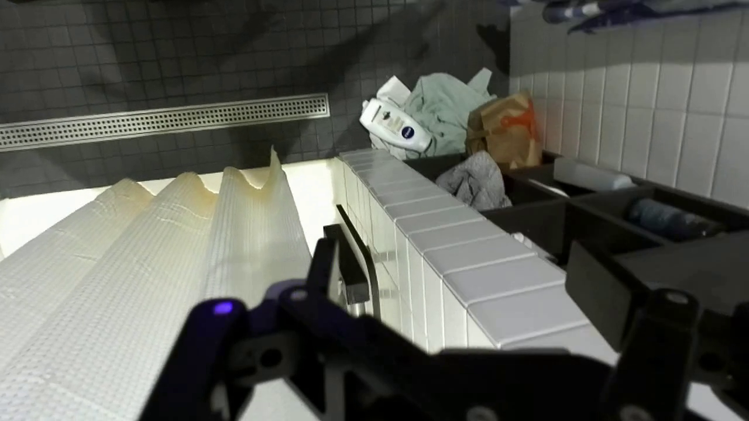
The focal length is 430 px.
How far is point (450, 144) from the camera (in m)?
1.53
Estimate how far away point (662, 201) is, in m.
0.91
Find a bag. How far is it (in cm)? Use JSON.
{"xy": [503, 135], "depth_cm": 129.4}
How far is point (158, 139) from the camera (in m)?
1.47
